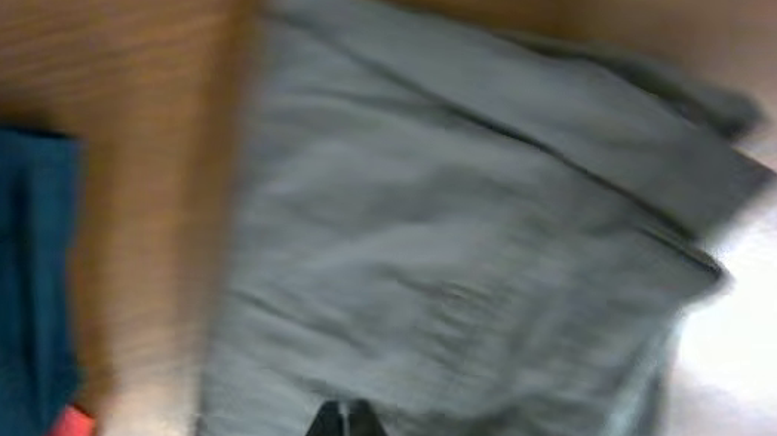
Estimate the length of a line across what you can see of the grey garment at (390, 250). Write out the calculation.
True size: about 24.8 cm
Edges: (236, 217), (677, 312)
Apparent size = sqrt((677 - 236)^2 + (312 - 217)^2) = 451 px
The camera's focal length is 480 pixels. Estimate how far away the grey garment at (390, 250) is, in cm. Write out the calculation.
Depth = focal length * true size / apparent size = 480 * 24.8 / 451 = 26.4 cm
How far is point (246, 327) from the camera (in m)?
0.294
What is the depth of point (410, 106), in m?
0.263
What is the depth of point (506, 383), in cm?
27.6
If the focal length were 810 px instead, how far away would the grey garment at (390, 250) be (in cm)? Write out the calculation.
Depth = focal length * true size / apparent size = 810 * 24.8 / 451 = 44.5 cm
